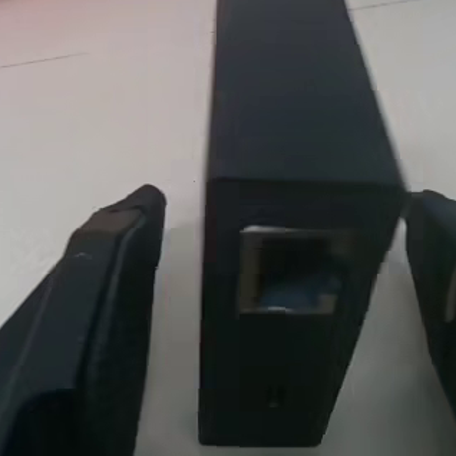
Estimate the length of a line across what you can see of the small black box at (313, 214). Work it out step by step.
Actual size ≈ 2.2 cm
Edge pixels: (205, 209), (397, 218)
Apparent size = √((397 − 205)² + (218 − 209)²) = 192 px
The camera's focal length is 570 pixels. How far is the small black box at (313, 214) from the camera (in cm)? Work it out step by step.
Distance = focal length × actual size / apparent size = 570 × 2.2 / 192 = 6.5 cm
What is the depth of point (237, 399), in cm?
8.0
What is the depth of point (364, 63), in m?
0.08
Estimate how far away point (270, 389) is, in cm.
7.8
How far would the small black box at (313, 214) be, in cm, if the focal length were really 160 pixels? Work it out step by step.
Distance = focal length × actual size / apparent size = 160 × 2.2 / 192 = 1.8 cm
